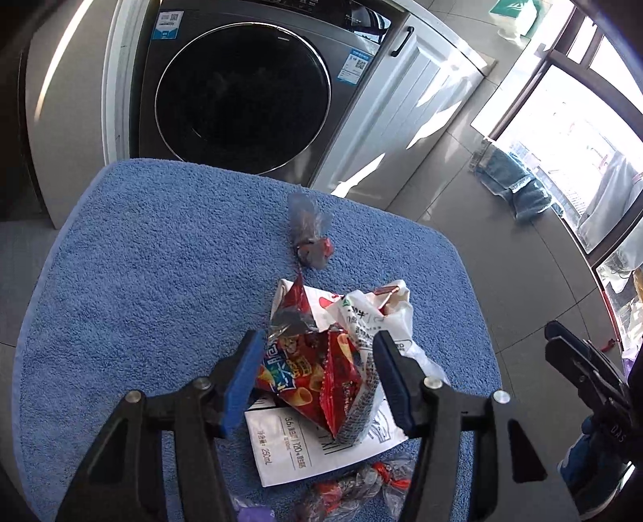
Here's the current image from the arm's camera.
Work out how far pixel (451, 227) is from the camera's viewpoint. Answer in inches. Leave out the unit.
31.2
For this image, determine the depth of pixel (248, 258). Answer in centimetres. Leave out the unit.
22.8
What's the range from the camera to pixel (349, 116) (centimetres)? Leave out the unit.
66.6
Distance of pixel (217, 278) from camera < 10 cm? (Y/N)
N.
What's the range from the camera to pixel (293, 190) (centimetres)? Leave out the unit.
31.4
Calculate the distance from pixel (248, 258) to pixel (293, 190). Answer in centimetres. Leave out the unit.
13.2
